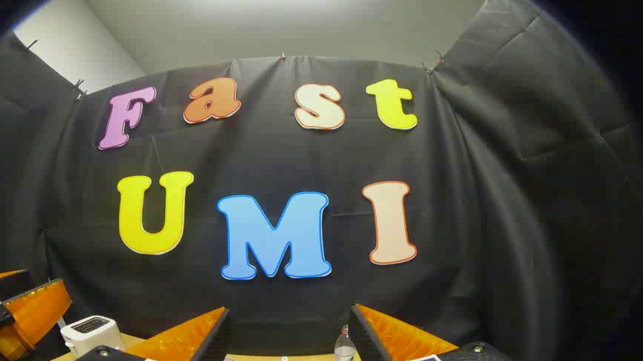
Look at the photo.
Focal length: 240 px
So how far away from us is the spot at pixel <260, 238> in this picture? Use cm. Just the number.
67.1
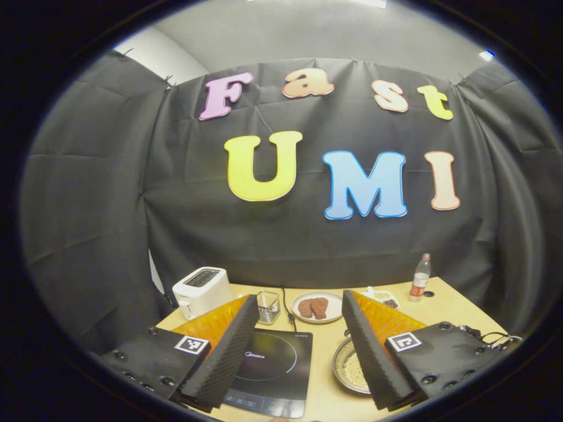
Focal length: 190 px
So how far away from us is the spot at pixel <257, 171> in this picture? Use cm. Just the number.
84.0
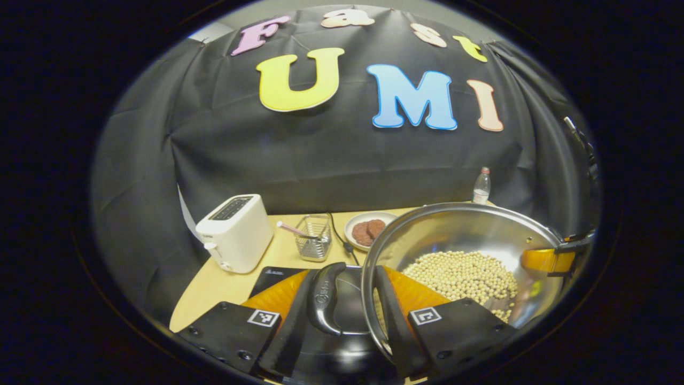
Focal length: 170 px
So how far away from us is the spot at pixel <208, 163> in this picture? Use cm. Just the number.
61.2
